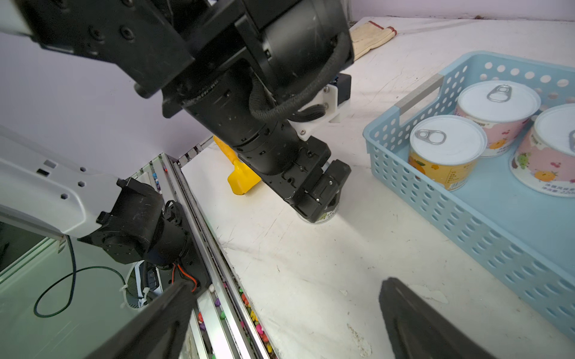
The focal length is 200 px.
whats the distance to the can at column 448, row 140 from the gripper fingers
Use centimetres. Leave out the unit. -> 26.8
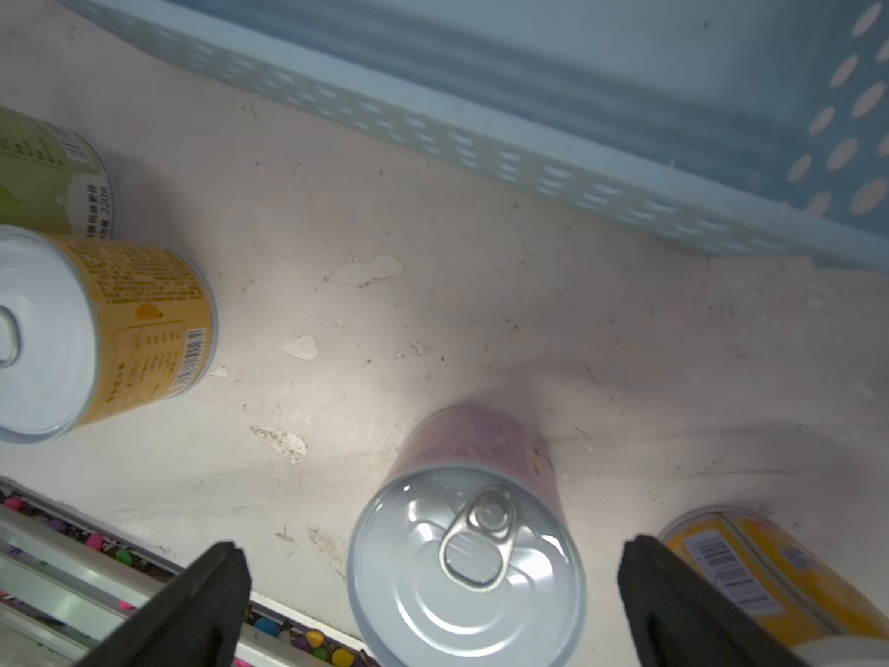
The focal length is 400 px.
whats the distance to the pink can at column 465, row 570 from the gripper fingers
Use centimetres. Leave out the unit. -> 3.8
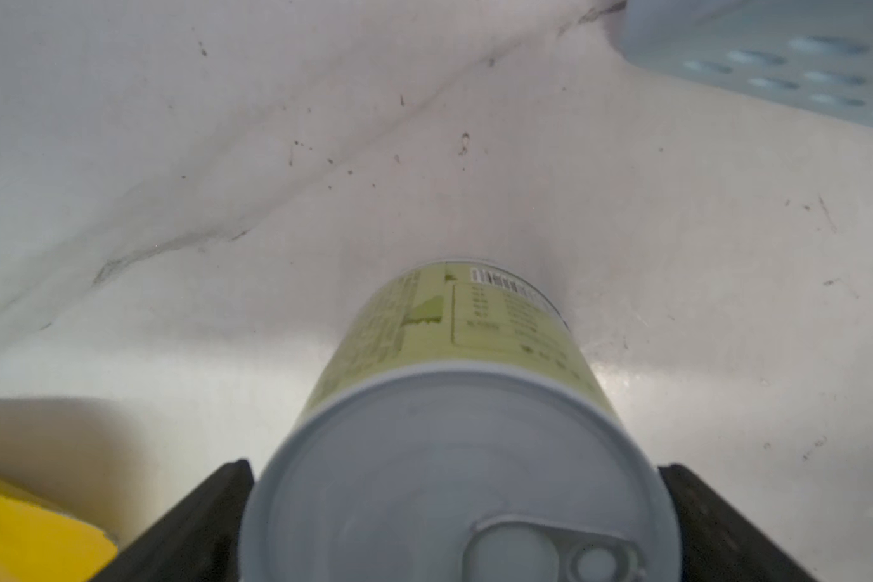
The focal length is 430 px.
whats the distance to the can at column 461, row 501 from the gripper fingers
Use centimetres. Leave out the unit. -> 2.7
